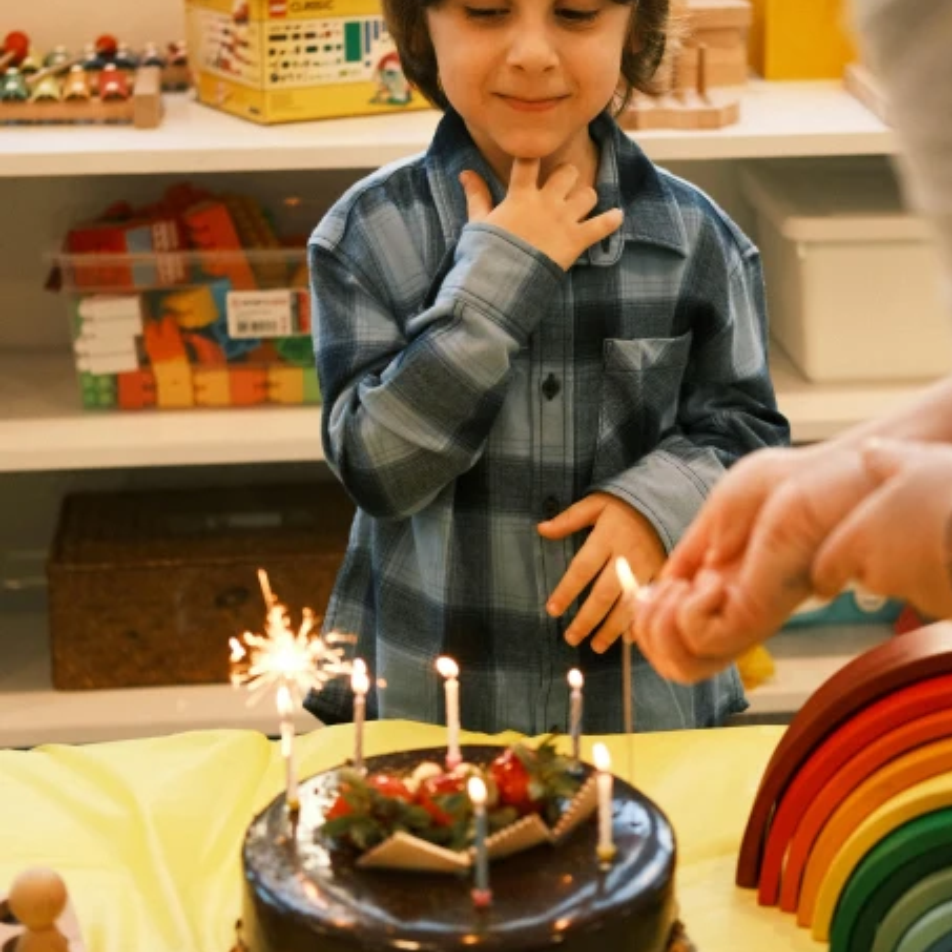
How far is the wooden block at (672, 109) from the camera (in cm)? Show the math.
Edge pixels: (620, 117), (740, 109)
Physical size: about 14.9 cm
Size in the image = sqrt((740 - 620)^2 + (117 - 109)^2) = 120 px
Focal length: about 1970 px
Distance from the camera = focal length * physical size / size in the image = 1970 * 14.9 / 120 = 244.6 cm
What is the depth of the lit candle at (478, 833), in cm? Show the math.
Edge pixels: (477, 773), (481, 908)
Physical size: about 7.3 cm
Size in the image = sqrt((481 - 477)^2 + (908 - 773)^2) = 135 px
Distance from the camera = focal length * physical size / size in the image = 1970 * 7.3 / 135 = 106.5 cm
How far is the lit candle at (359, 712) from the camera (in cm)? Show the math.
Edge pixels: (360, 658), (360, 767)
Physical size: about 6.6 cm
Size in the image = 767 - 658 = 109 px
Distance from the camera = focal length * physical size / size in the image = 1970 * 6.6 / 109 = 119.3 cm
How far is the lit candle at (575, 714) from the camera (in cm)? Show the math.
Edge pixels: (575, 667), (575, 760)
Physical size: about 5.8 cm
Size in the image = 760 - 667 = 93 px
Distance from the camera = focal length * physical size / size in the image = 1970 * 5.8 / 93 = 122.9 cm
